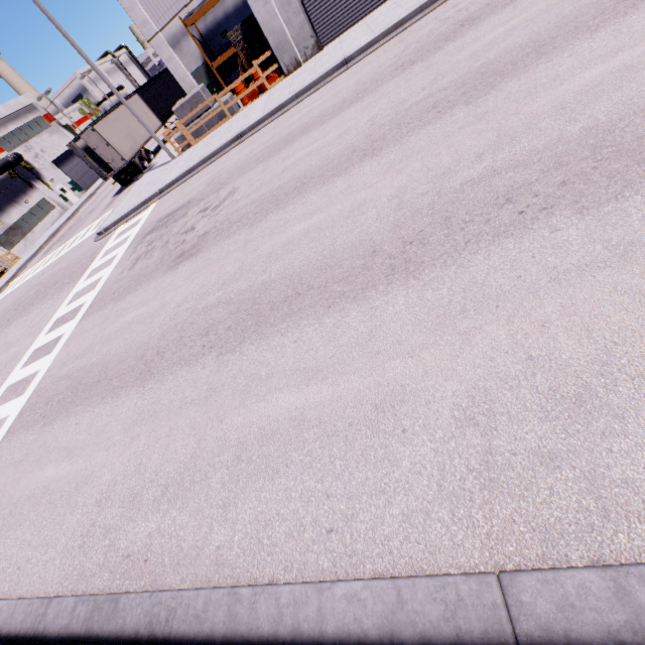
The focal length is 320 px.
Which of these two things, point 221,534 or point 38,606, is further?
point 38,606

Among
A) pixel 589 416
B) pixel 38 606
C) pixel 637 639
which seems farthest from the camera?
pixel 38 606

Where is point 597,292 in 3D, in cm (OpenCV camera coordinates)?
(238, -26, 280)

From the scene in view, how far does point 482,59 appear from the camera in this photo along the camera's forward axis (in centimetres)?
663

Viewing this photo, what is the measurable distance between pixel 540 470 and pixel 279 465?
7.63 feet

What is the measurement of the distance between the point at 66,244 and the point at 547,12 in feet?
93.2

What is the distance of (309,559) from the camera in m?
2.70

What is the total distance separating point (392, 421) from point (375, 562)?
3.61 feet

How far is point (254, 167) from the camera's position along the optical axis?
1039cm

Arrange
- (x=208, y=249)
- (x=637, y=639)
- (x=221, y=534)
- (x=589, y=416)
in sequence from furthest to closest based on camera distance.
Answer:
(x=208, y=249) > (x=221, y=534) > (x=589, y=416) > (x=637, y=639)

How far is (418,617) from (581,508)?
4.14ft

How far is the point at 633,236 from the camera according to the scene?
2.93 meters

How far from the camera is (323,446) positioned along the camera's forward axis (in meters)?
3.26

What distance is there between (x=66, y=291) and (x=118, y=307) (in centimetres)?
712

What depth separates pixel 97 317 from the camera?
946 centimetres

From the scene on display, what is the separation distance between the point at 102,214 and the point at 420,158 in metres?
25.0

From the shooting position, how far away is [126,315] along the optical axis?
8328 mm

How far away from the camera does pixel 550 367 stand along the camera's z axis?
2.64 meters

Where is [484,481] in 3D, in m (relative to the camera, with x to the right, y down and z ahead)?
(1.21, 1.19, 2.41)

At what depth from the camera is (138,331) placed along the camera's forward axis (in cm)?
736

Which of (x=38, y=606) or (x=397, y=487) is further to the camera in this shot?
(x=38, y=606)

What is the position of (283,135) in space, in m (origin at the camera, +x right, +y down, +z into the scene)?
(-1.31, -6.32, 10.90)

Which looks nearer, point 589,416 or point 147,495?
point 589,416
